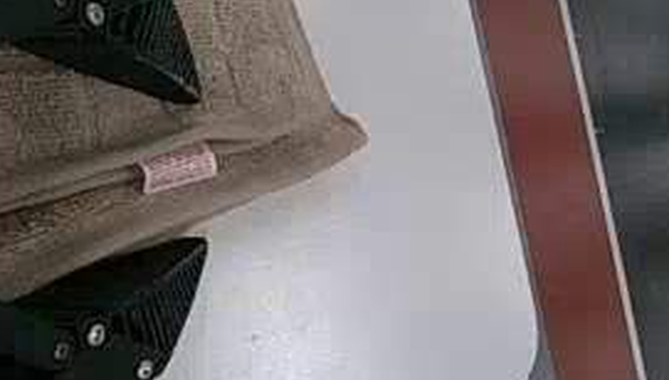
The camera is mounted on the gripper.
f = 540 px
1. Out of point (660, 282) and the pale label @ (181, 169), which is closer in? Reply in plain English.
It looks like the pale label @ (181, 169) is nearer.
2. At what distance from the camera does point (541, 201) appear? Round it. Reply in plain English.
Somewhere near 7 ft.
3. I need to know which is nearer the camera, point (608, 99) or point (564, 166). Reply in plain English.
Point (564, 166) is closer to the camera.
4. Work out how far point (561, 70) is from the camera's viewpoint. Round it. Reply in plain English.
Roughly 8 ft from the viewpoint.
5. From this vantage point, how far off is point (601, 299)? Round it. Reply in plain English.
Looks like 8 ft.
6. Can you measure point (561, 70) to point (660, 282)? Round it. Reply in plain English.
Approximately 5 ft.
